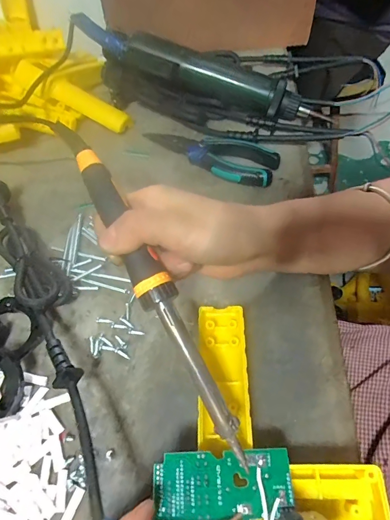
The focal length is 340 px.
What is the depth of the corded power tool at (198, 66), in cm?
38.9
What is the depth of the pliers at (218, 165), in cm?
37.5
